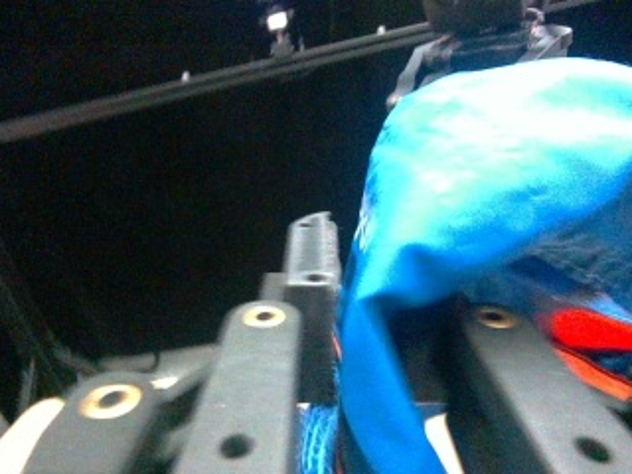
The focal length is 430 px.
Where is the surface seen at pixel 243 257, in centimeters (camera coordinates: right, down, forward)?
(-18.7, 5.4, 111.6)

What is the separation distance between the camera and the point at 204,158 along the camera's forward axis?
102.0 cm

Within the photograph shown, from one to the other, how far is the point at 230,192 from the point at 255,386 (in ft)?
3.346

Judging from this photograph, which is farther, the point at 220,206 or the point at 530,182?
the point at 220,206

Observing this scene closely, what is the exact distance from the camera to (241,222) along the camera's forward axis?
1079 millimetres

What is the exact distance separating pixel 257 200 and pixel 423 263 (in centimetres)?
100.4

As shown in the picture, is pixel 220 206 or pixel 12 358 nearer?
pixel 220 206

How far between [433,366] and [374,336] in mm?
18

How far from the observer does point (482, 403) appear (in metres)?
0.064

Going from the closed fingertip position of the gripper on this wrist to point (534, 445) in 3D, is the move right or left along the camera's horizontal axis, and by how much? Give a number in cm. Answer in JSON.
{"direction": "right", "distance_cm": 1.6}

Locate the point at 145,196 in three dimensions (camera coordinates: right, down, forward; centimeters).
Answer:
(-42.4, -10.0, 106.1)

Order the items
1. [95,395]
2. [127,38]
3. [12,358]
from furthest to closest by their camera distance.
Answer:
[12,358] → [127,38] → [95,395]

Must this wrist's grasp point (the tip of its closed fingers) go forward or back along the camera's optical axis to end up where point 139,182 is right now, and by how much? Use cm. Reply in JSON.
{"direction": "forward", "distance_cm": 93.5}

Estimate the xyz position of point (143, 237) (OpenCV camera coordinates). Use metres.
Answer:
(-0.447, 0.003, 1.106)

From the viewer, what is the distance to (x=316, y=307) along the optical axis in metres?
0.088

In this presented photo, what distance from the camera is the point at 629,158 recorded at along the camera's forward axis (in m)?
0.070

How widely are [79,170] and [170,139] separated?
0.249 metres

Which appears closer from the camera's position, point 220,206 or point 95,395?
point 95,395

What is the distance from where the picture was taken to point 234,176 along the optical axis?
1.035 metres

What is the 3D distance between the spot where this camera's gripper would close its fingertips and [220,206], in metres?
0.987

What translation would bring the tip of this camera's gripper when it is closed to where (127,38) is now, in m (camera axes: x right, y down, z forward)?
(-0.418, -0.438, 0.809)

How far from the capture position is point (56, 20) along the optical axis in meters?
0.916

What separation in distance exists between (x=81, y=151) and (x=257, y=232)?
462 mm

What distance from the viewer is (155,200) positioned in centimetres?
106.5

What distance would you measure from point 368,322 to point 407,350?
1.6cm

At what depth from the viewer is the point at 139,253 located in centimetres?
112.5

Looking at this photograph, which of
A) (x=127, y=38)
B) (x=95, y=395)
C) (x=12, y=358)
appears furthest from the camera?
(x=12, y=358)
